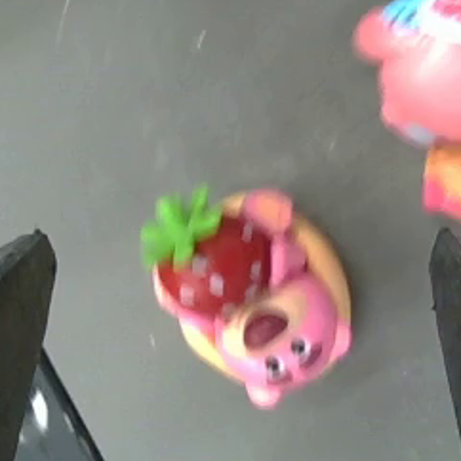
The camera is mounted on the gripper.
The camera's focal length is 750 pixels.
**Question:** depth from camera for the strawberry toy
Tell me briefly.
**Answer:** Seen from the camera, the strawberry toy lies at a depth of 7.8 inches.

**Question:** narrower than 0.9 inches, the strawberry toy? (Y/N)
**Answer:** N

